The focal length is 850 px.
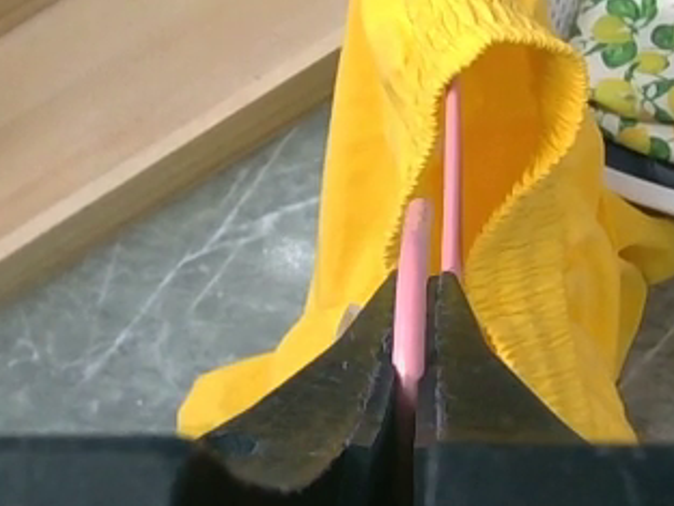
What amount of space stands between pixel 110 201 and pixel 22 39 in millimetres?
208

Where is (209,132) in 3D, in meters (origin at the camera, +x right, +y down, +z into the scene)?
(-0.085, -0.082, 0.586)

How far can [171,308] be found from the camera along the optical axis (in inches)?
24.24

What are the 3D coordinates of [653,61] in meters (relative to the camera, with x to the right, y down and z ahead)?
(0.192, -0.116, 0.488)

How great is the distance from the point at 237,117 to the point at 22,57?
0.239m

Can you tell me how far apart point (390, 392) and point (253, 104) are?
0.504 metres

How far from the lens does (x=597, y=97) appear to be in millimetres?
497

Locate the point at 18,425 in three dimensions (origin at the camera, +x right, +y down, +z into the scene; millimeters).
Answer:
(-220, 119, 634)

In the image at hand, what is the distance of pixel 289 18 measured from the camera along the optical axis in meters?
0.638

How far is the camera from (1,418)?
2.101 ft

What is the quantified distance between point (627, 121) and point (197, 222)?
310 mm

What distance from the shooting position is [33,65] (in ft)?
2.329

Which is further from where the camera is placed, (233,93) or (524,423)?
(233,93)

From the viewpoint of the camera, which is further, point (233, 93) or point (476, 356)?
point (233, 93)

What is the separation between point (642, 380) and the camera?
0.494 m

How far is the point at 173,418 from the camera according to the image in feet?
1.948

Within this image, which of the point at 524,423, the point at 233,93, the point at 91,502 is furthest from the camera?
the point at 233,93

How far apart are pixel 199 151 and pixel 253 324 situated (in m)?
0.124

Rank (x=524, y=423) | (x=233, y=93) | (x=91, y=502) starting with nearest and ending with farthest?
(x=91, y=502) < (x=524, y=423) < (x=233, y=93)

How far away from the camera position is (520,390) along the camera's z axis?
0.296ft

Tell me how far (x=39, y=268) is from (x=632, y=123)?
16.72 inches

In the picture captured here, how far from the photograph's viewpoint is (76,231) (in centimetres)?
62.1
